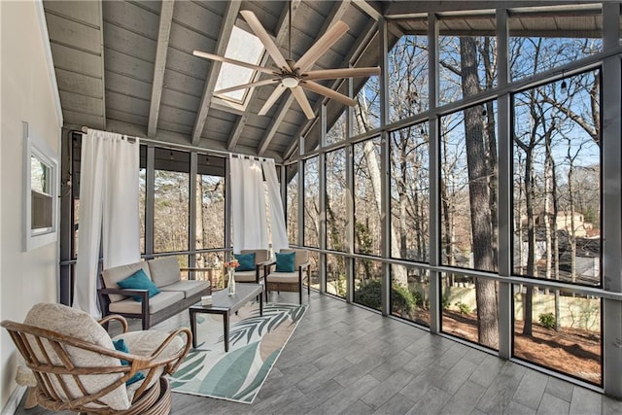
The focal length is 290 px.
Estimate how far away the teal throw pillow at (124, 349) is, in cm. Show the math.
Edge pixels: (121, 338), (135, 382)
Actual size ≈ 32.3 cm
Apparent size = sqrt((135 - 121)^2 + (382 - 338)^2) = 46 px
Distance from the camera = focal length * actual size / apparent size = 290 * 32.3 / 46 = 203.6 cm
